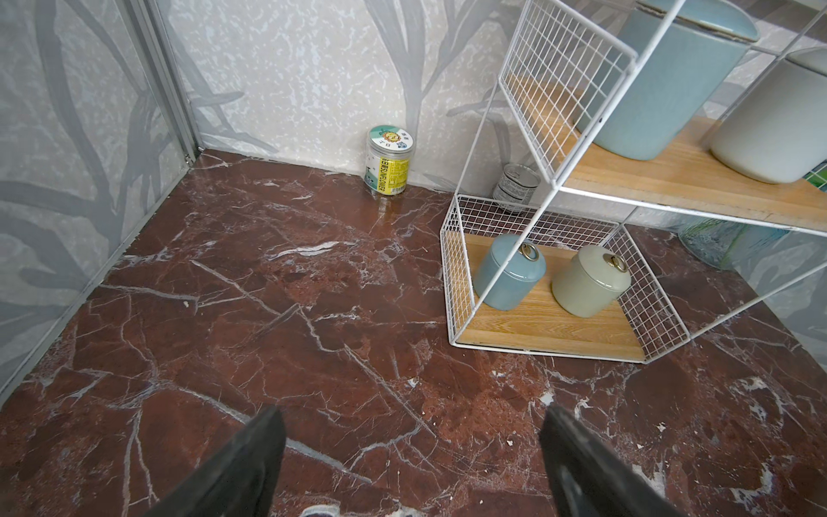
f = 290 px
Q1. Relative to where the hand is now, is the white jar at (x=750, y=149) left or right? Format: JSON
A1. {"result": "right"}

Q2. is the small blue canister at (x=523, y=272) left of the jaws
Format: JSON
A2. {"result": false}

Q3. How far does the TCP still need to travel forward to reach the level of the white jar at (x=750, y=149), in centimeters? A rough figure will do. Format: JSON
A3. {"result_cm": 21}

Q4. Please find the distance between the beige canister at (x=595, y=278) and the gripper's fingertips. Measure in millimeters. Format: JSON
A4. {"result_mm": 383}

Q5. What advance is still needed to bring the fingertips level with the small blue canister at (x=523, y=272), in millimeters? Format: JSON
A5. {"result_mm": 252}

